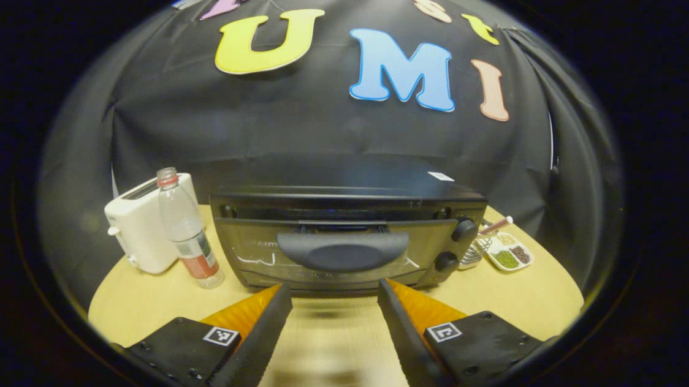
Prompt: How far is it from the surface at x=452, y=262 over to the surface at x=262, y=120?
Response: About 58.3cm

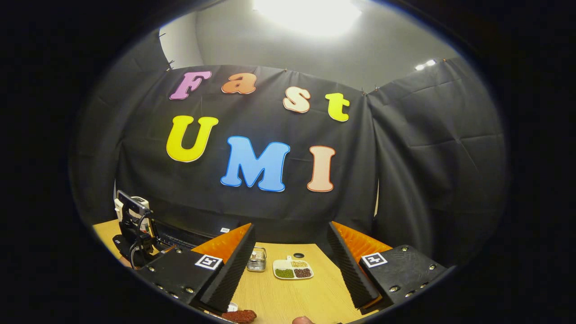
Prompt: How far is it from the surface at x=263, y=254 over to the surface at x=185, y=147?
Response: About 72.6cm

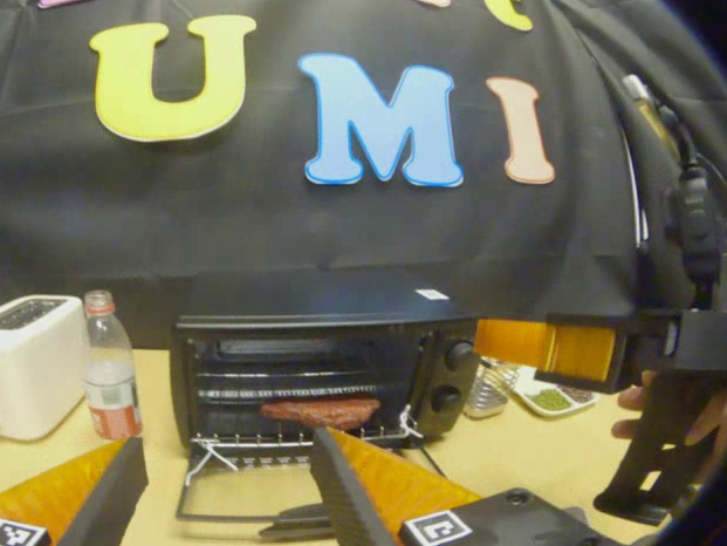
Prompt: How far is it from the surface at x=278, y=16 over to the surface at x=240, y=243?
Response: About 58.6cm

